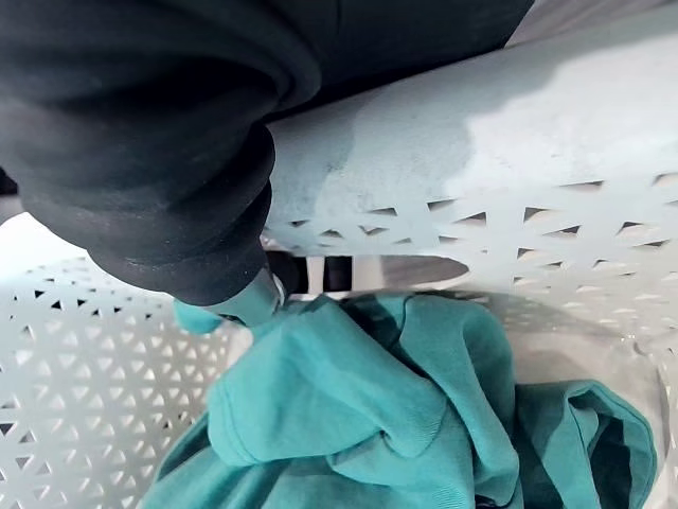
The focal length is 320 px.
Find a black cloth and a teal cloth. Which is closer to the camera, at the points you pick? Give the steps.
Black cloth: at (138, 103), depth ≈ 3.7 cm
Teal cloth: at (375, 402), depth ≈ 10.8 cm
Compare the depths: 3.7 < 10.8
Answer: black cloth
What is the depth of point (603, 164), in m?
0.074
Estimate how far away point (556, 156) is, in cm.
6.7
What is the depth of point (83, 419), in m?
0.197
